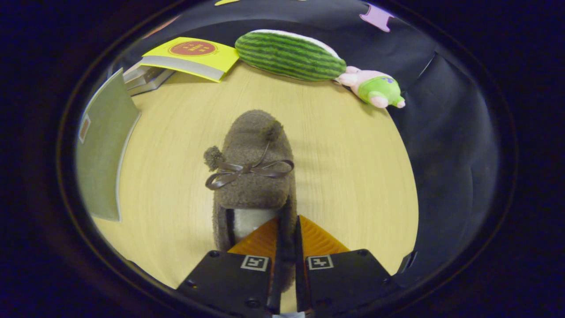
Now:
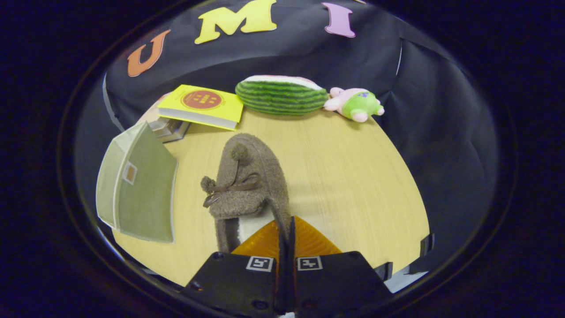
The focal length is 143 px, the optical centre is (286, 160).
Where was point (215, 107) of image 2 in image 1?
[203, 55]
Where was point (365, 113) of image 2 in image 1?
[386, 99]
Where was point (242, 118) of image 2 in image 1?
[233, 70]
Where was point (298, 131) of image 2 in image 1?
[299, 96]
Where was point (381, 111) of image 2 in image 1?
[402, 104]
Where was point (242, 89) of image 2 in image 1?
[244, 40]
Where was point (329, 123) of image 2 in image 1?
[339, 98]
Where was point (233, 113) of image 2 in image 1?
[222, 62]
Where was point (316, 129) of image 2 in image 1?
[322, 99]
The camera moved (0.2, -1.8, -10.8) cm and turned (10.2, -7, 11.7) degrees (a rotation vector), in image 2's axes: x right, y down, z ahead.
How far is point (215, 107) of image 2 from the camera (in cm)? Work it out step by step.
Same point in image 1: (203, 55)
Lens distortion: too large to triangulate
Depth ~ 37.3 cm
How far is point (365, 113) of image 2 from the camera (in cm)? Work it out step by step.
Same point in image 1: (386, 99)
Lens distortion: too large to triangulate
Depth ~ 38.8 cm
